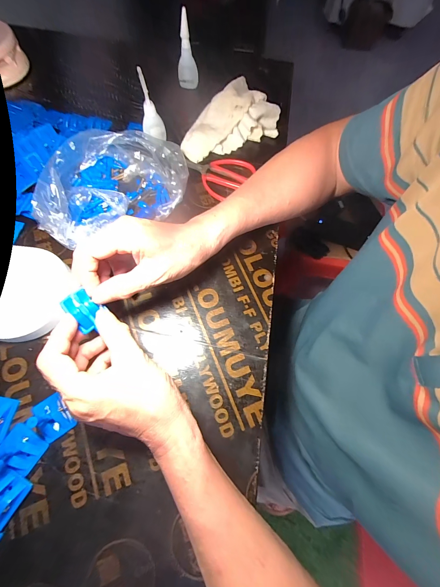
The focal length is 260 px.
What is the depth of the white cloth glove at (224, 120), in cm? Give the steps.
Opposite edges: (258, 90), (194, 163)
Actual span ≈ 16.3 cm
Span in pixels = √((258 - 194)² + (163 - 90)²) = 97 px
Depth = focal length × actual span / span in pixels = 260 × 16.3 / 97 = 43.7 cm
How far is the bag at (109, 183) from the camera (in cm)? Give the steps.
Opposite edges: (34, 190), (185, 190)
Actual span ≈ 21.8 cm
Span in pixels = 185 - 34 = 151 px
Depth = focal length × actual span / span in pixels = 260 × 21.8 / 151 = 37.5 cm
